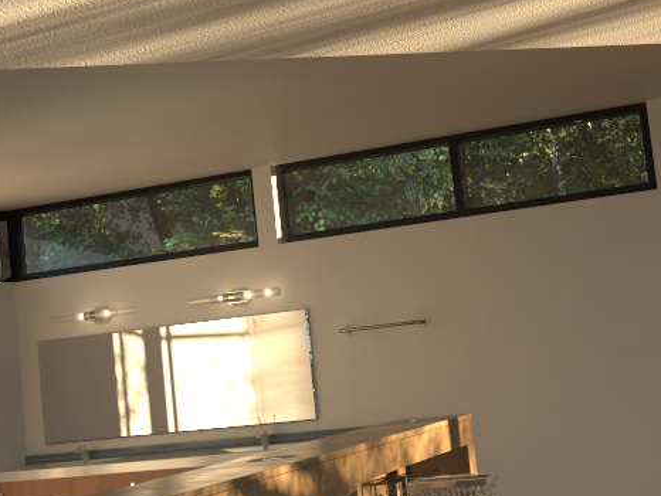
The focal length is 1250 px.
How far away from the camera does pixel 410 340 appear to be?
737 centimetres

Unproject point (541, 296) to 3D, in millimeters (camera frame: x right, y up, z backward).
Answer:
(1194, -277, -7075)

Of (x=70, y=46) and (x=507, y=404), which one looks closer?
(x=70, y=46)

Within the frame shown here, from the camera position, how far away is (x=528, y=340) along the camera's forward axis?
710 cm

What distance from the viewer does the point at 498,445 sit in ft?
23.4

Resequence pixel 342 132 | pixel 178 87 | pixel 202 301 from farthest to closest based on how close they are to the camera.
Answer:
pixel 202 301 > pixel 342 132 > pixel 178 87

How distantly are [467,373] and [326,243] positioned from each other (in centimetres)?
117

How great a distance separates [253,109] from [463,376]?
3.12 metres

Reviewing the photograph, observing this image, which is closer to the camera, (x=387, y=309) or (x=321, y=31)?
(x=321, y=31)

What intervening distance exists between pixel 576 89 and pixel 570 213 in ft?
5.00

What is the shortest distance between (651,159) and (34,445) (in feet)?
14.4

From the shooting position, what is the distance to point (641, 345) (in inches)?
269

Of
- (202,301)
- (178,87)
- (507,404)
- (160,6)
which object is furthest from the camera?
(202,301)

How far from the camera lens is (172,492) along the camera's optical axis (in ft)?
9.29

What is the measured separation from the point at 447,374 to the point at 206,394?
5.16 ft

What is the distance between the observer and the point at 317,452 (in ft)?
11.8

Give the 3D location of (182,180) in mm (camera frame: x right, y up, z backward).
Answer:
(-949, 434, -8074)

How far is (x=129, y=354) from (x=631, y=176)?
3352 mm

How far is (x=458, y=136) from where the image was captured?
24.2 ft

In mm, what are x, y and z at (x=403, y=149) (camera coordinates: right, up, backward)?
(441, 594, -7526)

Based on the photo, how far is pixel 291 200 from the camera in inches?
307

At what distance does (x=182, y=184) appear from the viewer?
810cm

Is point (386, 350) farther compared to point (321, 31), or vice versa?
point (386, 350)
